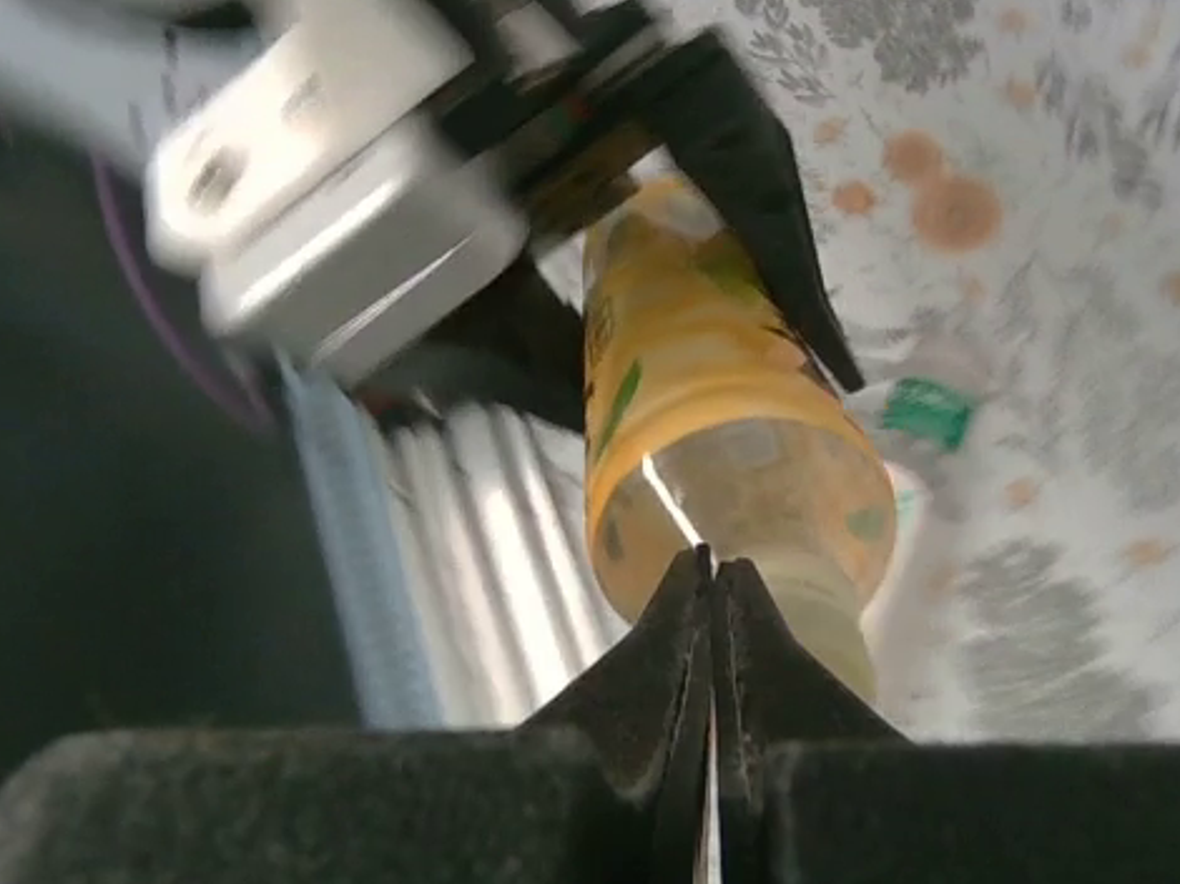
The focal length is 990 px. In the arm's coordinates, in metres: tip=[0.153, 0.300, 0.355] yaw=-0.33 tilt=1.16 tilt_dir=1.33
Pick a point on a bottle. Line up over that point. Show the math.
Bottle: at (719, 443)
Where the gripper would land: (863, 685)
Error right in the picture ≈ -0.003 m
Error up in the picture ≈ 0.025 m
Picture right, in the arm's axes = (cos(yaw), sin(yaw)) = (cos(-0.33), sin(-0.33)) = (0.946, -0.324)
Picture up, in the arm's axes = (-sin(yaw), cos(yaw)) = (0.324, 0.946)
Move = error right * picture right + error up * picture up = -0.003 * (0.946, -0.324) + 0.025 * (0.324, 0.946) = (0.005, 0.025) m
Goal = tip + move = (0.153, 0.300) + (0.005, 0.025) = (0.158, 0.325) m
Distance to move = sqrt(0.005^2 + 0.025^2) = 0.025 m
Lined up to begin with (within 0.02 m)? 0.025 >= 0.02, so no
